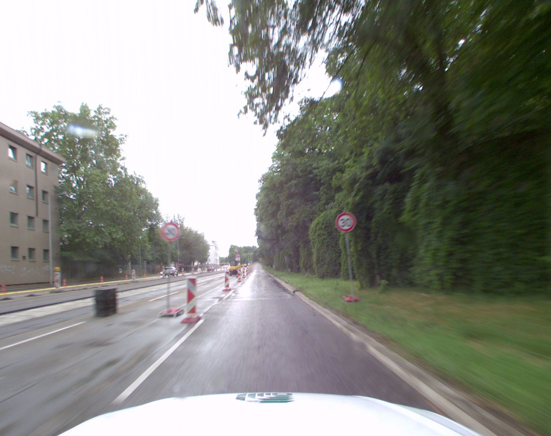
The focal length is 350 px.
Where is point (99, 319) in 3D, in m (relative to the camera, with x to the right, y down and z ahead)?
(-5.42, 3.08, 10.15)

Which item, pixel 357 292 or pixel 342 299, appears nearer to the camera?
pixel 342 299

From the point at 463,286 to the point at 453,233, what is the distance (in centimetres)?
152

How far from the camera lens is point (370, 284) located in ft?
49.7

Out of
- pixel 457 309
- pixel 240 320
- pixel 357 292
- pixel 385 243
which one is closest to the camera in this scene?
pixel 457 309

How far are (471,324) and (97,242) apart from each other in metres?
48.2

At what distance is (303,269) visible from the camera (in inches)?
1343

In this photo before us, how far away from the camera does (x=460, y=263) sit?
9.74 meters

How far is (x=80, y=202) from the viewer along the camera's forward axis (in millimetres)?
53647

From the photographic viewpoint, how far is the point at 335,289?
15.6m

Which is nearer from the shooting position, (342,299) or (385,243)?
(342,299)

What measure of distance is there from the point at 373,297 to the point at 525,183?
4.78 meters

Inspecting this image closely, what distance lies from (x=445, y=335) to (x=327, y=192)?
2580cm

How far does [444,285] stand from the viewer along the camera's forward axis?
1002cm

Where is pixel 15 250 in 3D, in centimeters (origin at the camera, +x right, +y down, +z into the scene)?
(-2845, 345, 3647)

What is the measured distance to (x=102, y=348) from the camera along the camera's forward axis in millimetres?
6223

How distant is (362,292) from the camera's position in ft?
45.6

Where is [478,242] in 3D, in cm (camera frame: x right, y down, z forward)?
(547, 70, 963)

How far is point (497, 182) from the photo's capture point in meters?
9.57

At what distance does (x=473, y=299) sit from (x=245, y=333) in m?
5.47

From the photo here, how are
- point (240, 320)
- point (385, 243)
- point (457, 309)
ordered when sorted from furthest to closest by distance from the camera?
point (385, 243)
point (240, 320)
point (457, 309)

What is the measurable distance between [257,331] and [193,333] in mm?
1485
